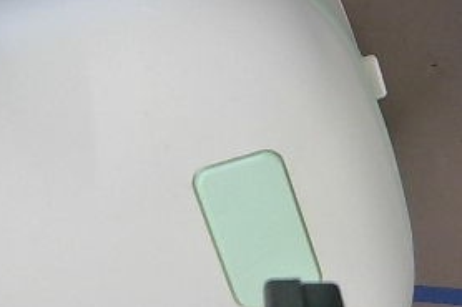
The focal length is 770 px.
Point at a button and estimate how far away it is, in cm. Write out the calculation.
Location: (266, 231)
Edges: (213, 244), (301, 214)
Apparent span = √((301 − 213)² + (244 − 214)²) = 93 px
Actual span ≈ 2.6 cm
Depth = focal length × actual span ÷ apparent span = 770 × 2.6 ÷ 93 = 21.5 cm
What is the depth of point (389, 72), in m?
0.390
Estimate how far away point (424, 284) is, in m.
0.418
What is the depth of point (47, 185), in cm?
21.3
